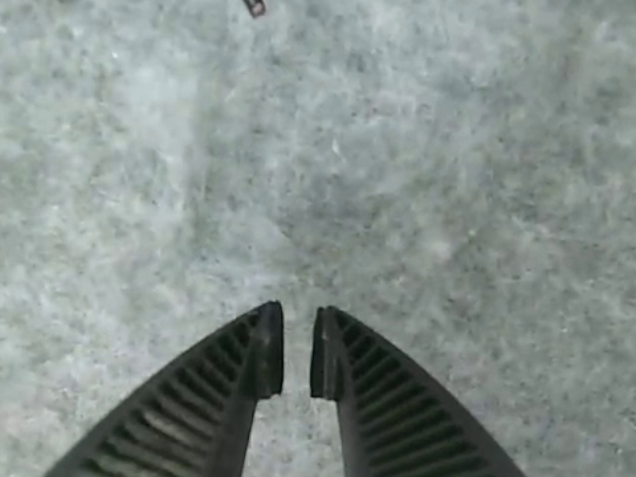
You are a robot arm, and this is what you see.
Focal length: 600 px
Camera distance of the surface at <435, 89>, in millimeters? 128 mm
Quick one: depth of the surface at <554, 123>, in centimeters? 12.9 cm
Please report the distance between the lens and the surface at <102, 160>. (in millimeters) 132 mm
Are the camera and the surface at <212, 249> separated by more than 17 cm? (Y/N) N
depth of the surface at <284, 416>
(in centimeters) 13.9 cm
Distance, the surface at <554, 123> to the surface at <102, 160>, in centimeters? 9.9 cm
